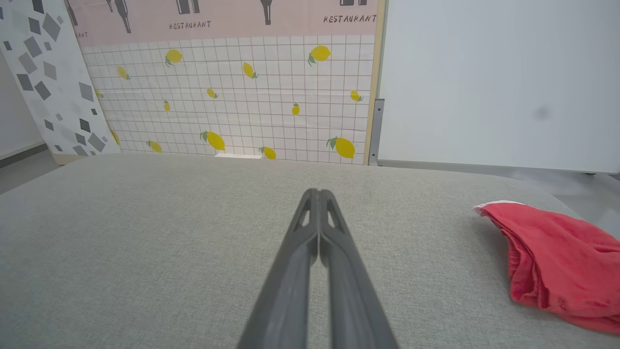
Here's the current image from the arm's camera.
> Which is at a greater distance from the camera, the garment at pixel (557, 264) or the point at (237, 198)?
point at (237, 198)
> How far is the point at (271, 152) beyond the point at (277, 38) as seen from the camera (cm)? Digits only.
21.1
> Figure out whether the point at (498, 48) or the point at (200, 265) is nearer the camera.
point at (200, 265)
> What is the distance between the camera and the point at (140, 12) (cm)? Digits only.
88.3
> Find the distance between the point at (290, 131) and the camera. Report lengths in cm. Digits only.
99.8
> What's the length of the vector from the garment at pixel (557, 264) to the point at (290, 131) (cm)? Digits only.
88.1
